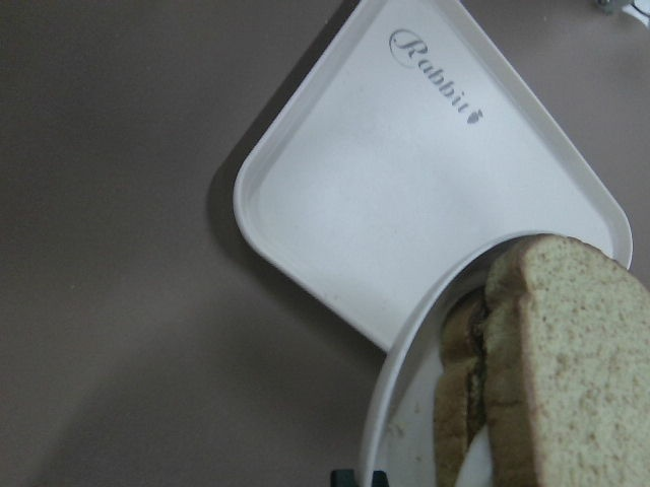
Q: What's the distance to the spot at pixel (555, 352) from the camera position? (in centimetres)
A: 16.3cm
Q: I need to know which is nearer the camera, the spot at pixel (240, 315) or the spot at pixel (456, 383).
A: the spot at pixel (456, 383)
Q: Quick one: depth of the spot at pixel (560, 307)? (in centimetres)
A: 17.4cm
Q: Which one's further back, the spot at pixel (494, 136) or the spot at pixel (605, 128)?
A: the spot at pixel (605, 128)
